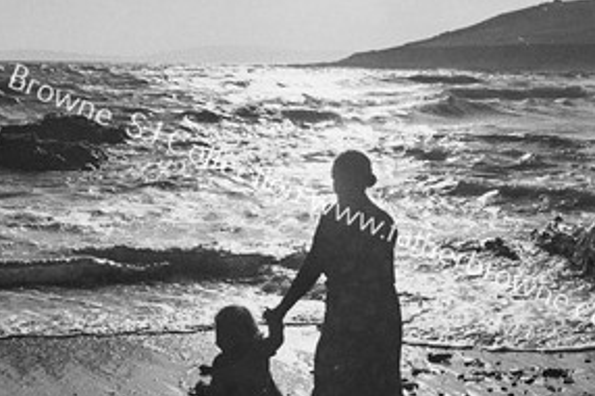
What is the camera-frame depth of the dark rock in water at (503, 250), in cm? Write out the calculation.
Opposite edges: (485, 240), (519, 259)
Real size across the line of sight ≈ 31.8 cm
Apparent size = √((519 - 485)² + (259 - 240)²) = 39 px
Focal length ≈ 880 px
Depth = focal length · real size / apparent size = 880 · 31.8 / 39 = 717.5 cm
